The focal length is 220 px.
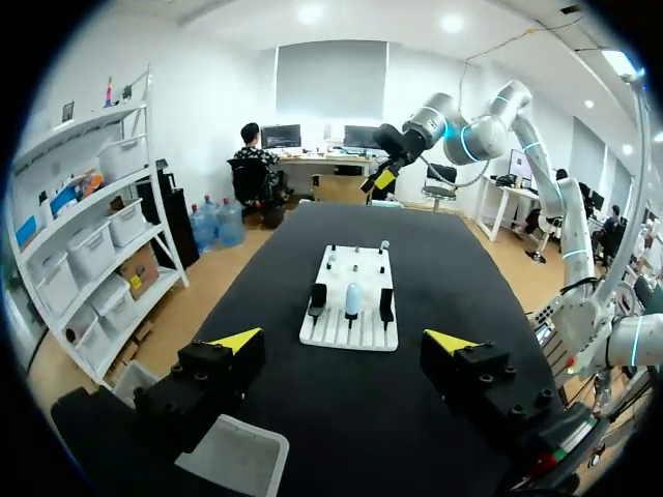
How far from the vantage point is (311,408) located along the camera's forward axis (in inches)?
9.14

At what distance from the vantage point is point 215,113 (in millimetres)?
1832

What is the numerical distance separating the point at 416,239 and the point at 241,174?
2.05m

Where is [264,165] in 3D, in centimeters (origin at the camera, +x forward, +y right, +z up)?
(200.4, -78.9, 89.6)

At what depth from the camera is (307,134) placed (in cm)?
273.6

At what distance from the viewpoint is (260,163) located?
197.5cm

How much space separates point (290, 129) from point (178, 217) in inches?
72.70

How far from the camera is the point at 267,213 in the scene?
2.29m

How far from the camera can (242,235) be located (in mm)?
2053

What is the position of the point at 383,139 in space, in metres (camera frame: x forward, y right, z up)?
(0.430, 0.092, 0.251)

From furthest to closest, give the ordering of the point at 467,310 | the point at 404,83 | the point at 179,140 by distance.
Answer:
the point at 404,83
the point at 179,140
the point at 467,310

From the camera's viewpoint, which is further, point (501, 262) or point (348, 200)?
point (501, 262)

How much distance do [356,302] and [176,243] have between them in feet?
6.00

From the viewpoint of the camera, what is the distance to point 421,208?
113.82 inches

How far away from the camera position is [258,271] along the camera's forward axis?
48.4 cm

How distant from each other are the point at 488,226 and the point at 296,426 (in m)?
3.21

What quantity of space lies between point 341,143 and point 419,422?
305.8 centimetres

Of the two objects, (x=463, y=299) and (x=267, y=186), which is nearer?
(x=463, y=299)

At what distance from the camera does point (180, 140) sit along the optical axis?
1493mm

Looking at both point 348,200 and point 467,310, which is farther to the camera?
point 348,200

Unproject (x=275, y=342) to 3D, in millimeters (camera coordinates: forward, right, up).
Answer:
(325, -110, -146)

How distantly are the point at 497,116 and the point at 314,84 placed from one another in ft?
9.58

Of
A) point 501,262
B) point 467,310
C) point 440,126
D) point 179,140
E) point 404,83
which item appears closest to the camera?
point 467,310
